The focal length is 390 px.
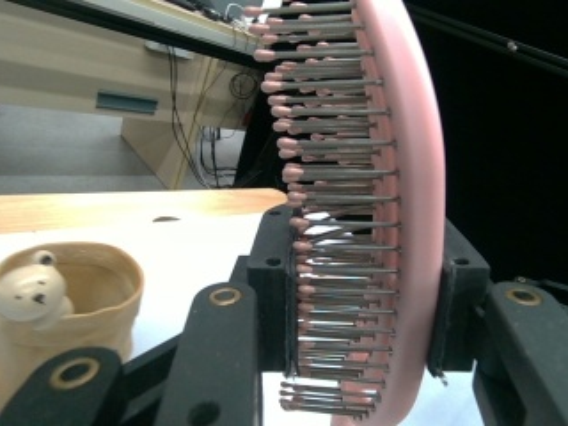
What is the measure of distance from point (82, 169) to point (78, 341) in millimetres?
1631

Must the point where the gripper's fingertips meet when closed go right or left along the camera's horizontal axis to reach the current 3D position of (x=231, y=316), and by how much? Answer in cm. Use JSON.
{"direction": "left", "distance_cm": 2.6}

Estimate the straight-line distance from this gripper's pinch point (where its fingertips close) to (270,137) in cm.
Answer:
142.2

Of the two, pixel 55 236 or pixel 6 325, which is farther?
pixel 55 236

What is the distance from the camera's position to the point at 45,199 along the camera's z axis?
436 millimetres

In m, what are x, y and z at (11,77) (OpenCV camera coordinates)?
(-0.813, -0.406, 1.201)

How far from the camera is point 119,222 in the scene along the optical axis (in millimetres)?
420

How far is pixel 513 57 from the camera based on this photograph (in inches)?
38.35

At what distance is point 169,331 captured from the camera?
0.319 metres

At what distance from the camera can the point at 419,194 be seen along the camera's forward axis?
0.077 metres

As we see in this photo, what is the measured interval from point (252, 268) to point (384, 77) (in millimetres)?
48

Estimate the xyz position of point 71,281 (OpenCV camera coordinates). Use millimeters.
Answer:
(-139, 45, 261)

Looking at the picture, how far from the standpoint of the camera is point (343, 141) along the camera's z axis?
0.284 ft

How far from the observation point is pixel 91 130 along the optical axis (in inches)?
78.08

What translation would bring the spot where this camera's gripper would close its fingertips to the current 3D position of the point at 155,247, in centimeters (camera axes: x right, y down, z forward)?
(-14.8, 2.8, 29.1)

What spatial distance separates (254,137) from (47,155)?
881mm

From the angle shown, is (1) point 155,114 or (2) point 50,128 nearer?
(1) point 155,114

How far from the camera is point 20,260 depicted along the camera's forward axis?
22.6 cm

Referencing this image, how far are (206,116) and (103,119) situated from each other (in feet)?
2.638

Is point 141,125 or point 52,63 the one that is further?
point 141,125

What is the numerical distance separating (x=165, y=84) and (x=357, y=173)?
1.550 metres

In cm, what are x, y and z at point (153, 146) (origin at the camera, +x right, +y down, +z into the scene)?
(-60.1, -30.8, 182.5)

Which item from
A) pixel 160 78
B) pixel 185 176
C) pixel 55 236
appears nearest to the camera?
pixel 55 236

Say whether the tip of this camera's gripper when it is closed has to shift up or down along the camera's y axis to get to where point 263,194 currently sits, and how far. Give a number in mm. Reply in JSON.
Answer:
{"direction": "up", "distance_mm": 38}

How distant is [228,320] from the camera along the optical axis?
6.9cm

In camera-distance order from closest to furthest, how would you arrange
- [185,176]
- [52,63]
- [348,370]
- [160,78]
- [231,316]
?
1. [231,316]
2. [348,370]
3. [52,63]
4. [160,78]
5. [185,176]

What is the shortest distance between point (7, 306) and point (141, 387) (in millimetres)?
153
